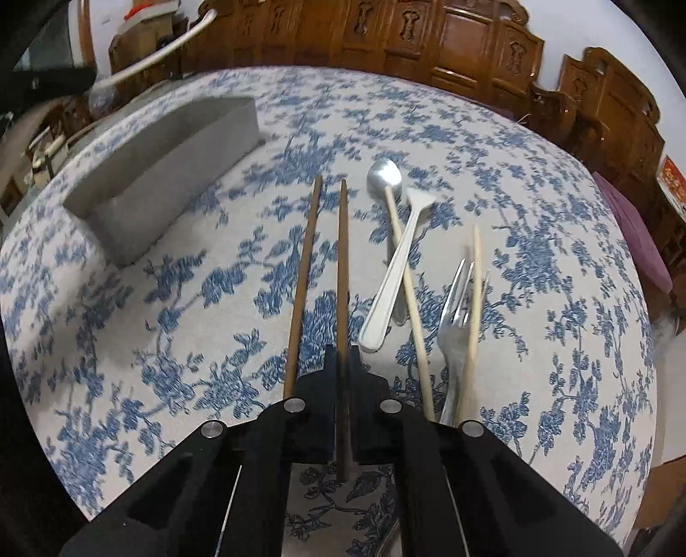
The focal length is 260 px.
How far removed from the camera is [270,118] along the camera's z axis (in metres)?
0.292

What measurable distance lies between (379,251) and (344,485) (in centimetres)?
14.2

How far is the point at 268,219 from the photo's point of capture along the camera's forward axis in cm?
18.6

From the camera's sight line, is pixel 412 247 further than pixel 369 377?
Yes

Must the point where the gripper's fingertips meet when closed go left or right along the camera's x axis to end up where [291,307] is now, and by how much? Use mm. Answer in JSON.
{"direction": "left", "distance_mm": 29}

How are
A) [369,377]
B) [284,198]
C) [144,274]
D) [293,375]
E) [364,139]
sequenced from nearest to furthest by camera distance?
[369,377], [293,375], [144,274], [284,198], [364,139]

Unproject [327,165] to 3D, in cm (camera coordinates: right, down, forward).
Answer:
(-1.3, -11.6, 22.8)

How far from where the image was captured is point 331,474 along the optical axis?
0.336 feet

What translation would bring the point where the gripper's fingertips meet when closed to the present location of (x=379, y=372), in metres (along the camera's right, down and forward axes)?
(0.019, 0.007, 0.003)

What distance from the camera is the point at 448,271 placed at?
168 millimetres

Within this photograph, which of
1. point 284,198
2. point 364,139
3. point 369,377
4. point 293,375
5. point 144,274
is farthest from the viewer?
point 364,139

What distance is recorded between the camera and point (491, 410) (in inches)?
4.71

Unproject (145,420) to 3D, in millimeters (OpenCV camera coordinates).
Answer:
(-111, 75, 105)

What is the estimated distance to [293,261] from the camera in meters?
0.167

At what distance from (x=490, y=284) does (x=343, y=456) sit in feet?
0.473

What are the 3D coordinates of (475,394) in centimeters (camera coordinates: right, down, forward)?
(7.5, 5.9, 12.5)

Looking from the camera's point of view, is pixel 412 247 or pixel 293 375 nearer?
pixel 293 375

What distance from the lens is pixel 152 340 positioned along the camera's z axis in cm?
13.1

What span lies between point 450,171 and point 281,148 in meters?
0.178

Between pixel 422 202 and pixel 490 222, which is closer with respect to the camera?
pixel 422 202

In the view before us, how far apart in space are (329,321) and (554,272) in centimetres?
19.8

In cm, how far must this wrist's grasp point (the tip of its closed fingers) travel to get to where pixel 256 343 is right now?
4.8

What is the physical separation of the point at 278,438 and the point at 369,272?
0.388 feet

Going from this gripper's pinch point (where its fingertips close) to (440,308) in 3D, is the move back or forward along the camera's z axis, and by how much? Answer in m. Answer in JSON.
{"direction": "forward", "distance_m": 0.024}

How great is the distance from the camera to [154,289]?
15.0 centimetres

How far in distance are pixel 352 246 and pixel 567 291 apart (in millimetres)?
190

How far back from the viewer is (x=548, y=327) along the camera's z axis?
148mm
